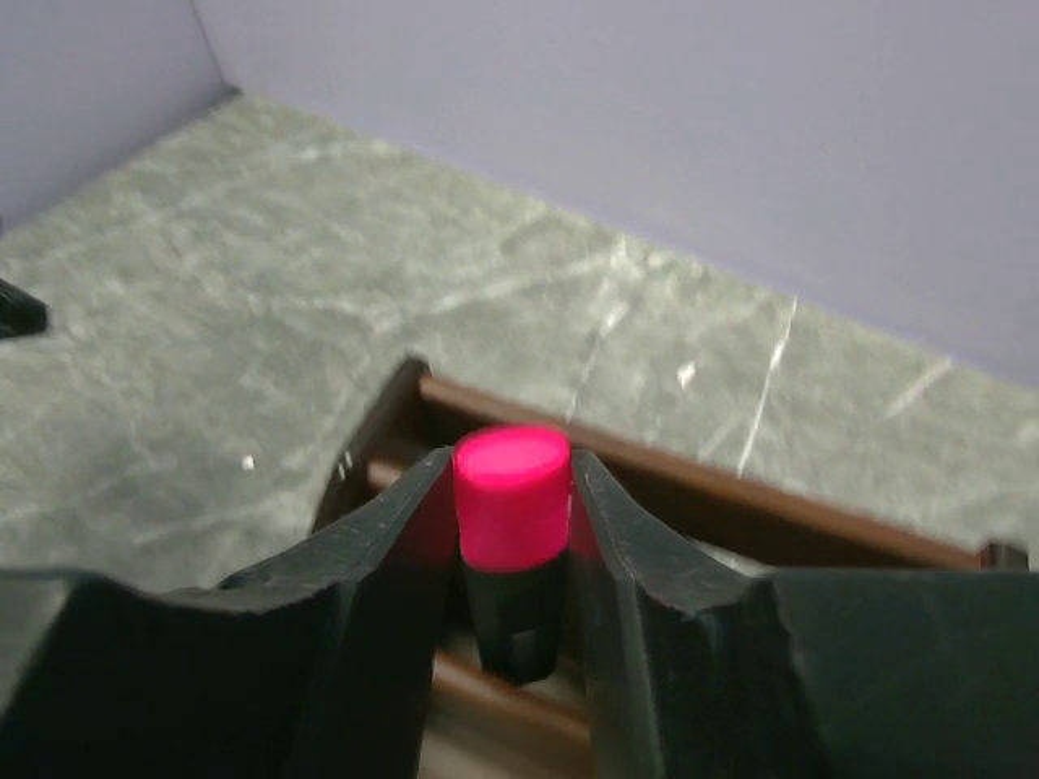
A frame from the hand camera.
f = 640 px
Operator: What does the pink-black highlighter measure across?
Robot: Looks like 23 mm.
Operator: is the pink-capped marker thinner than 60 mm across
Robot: yes
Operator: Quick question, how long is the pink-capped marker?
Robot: 62 mm.
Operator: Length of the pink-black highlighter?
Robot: Around 62 mm, longest side.
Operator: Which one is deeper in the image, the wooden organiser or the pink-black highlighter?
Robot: The wooden organiser is the farther one.
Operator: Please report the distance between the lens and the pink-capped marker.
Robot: 129 mm or so.
